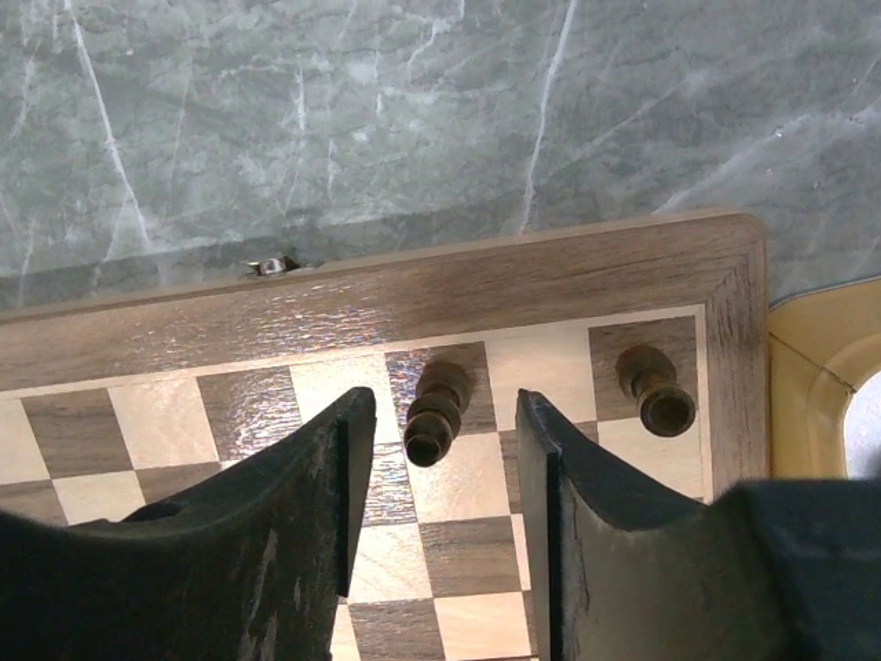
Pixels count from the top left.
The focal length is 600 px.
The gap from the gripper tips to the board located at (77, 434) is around 0.13 meters.
